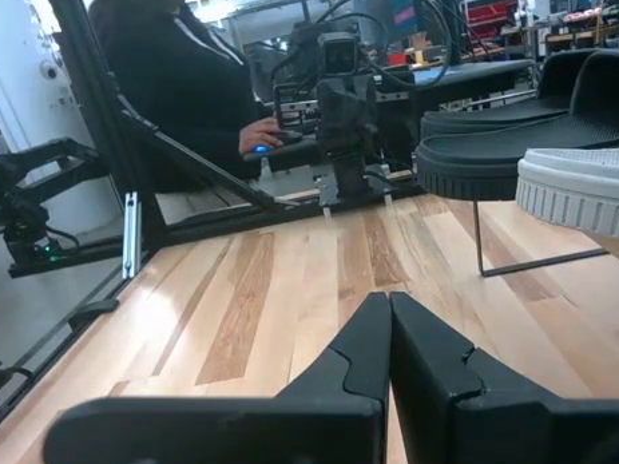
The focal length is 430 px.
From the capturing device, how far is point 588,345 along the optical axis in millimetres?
318

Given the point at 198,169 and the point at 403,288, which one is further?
the point at 198,169

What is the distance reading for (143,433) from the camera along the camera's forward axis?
3.7 cm

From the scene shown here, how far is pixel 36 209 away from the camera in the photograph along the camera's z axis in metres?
0.82

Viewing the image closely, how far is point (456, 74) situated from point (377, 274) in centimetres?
79.3

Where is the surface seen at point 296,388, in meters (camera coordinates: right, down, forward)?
(-0.002, 0.022, 0.062)

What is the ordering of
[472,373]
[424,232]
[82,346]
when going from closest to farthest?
[472,373] < [82,346] < [424,232]

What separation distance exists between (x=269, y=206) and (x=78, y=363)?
38.5 cm

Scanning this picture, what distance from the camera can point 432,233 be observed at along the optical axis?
1.901ft

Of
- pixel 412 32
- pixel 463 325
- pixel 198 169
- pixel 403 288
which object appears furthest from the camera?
pixel 412 32

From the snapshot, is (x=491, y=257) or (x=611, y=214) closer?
(x=611, y=214)

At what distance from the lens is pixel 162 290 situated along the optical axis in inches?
24.44

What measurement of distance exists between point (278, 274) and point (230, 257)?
129 millimetres

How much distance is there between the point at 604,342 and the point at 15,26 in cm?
459.2

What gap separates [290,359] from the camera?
0.40 meters

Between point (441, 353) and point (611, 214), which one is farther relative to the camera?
point (611, 214)

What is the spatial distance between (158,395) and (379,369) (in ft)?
1.27

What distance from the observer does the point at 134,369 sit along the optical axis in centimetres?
45.1

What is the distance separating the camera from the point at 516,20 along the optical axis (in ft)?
15.17

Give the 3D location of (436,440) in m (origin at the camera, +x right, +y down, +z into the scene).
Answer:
(0.020, 0.032, 0.065)

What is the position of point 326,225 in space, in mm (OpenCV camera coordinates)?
(30, -11, 712)

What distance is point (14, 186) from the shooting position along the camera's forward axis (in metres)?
0.80

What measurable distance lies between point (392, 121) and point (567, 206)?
1.02m
